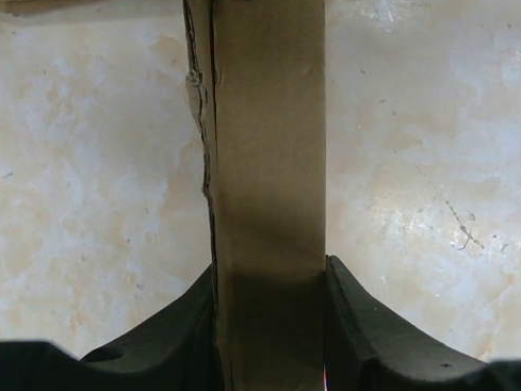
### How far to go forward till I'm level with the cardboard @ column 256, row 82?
Close to 1.9 centimeters.

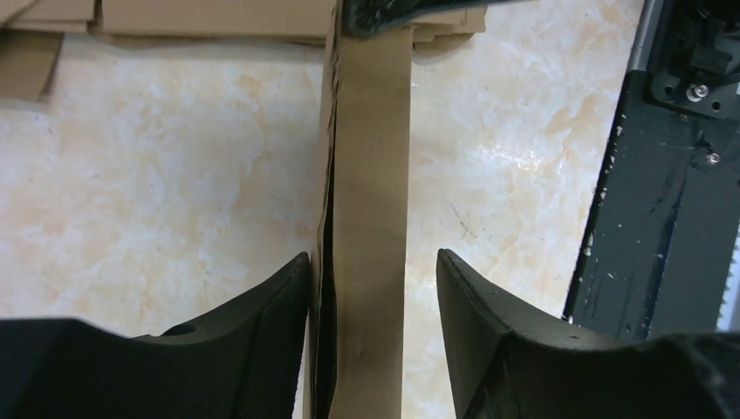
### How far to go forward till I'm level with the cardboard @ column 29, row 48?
Close to 16.6 centimeters.

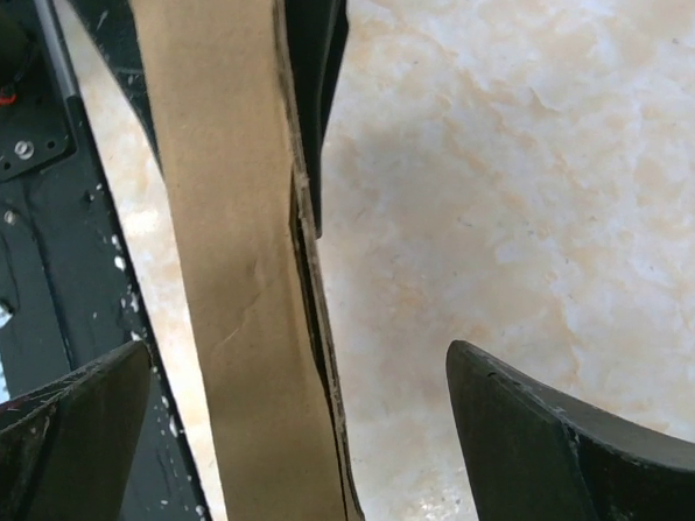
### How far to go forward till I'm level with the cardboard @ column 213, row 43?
Close to 2.3 centimeters.

